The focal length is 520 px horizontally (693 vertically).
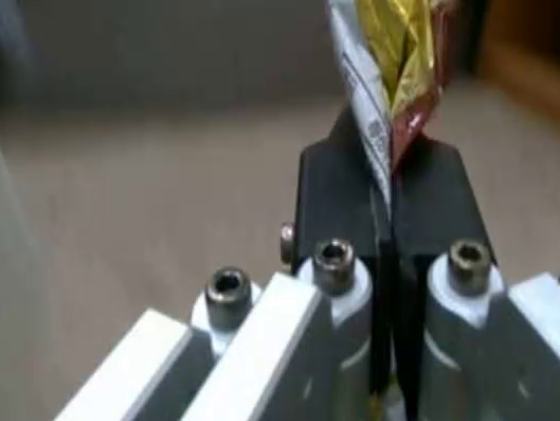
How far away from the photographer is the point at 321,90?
963 mm

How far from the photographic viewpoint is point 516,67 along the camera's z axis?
108.5cm

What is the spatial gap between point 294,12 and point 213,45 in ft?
0.498

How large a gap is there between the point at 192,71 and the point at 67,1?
0.194 metres

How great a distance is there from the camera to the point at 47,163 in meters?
0.656

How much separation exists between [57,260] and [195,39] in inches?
14.87

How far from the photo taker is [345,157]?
0.122m

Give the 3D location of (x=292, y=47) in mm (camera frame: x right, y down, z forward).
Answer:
(24, -220, 914)

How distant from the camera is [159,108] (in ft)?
2.694

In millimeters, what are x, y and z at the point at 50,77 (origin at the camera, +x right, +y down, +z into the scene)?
(-331, -146, 774)

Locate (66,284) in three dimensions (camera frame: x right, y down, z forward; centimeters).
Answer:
(-20.2, 5.1, 52.3)

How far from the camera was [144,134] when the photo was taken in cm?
74.3

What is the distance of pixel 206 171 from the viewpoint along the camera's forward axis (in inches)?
27.04

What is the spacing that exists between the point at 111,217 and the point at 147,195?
51 mm

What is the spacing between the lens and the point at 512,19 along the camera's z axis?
115.5 centimetres

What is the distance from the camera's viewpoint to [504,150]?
835 millimetres

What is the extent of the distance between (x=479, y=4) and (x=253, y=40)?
0.586 m
